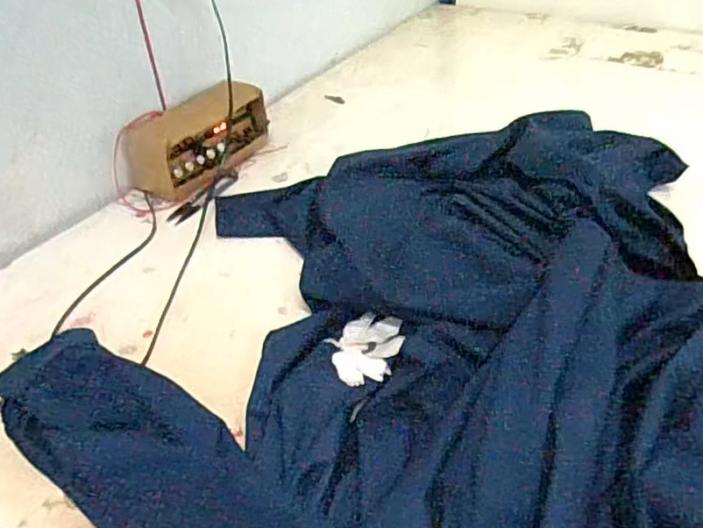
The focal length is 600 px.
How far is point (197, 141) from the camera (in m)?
0.73
